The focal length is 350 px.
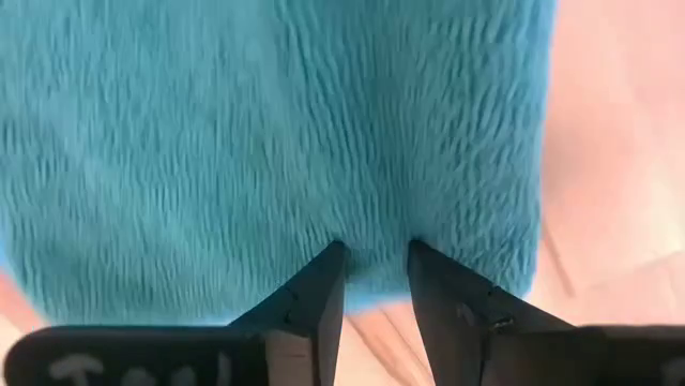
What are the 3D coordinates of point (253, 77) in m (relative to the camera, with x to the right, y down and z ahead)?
(-0.025, -0.032, 0.096)

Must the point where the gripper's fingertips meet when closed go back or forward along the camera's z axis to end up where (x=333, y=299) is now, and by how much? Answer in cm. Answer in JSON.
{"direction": "back", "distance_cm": 3.5}

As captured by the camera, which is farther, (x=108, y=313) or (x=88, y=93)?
(x=108, y=313)

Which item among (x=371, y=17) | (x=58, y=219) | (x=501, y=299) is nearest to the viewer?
(x=501, y=299)

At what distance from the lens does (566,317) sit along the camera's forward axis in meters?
0.121

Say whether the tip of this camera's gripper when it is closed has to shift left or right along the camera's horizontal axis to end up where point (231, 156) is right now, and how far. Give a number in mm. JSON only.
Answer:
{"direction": "left", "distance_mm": 44}

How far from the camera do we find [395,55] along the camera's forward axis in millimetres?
93

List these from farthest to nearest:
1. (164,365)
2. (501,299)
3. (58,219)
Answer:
(58,219), (501,299), (164,365)

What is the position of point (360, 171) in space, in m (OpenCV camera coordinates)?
(0.005, -0.007, 0.104)

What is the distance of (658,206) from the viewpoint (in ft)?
0.350

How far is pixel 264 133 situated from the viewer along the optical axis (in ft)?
0.333

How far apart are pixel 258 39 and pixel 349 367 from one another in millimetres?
115

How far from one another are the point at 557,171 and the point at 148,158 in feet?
0.407

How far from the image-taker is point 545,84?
3.71 inches

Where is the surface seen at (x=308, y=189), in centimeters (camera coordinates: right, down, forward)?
(-1.1, -0.1, 10.6)

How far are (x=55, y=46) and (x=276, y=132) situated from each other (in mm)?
65

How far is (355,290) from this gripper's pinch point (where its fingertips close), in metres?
0.016

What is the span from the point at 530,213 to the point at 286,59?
0.280ft

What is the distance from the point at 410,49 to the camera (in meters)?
0.092

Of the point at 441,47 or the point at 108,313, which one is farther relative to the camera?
the point at 108,313

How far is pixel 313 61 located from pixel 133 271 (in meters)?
0.093

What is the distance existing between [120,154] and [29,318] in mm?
77

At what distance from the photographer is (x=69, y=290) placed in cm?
12.1

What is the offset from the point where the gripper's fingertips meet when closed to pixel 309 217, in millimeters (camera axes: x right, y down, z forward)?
(-21, -11, 0)

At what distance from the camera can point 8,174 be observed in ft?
0.353

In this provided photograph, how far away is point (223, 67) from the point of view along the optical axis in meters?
0.096
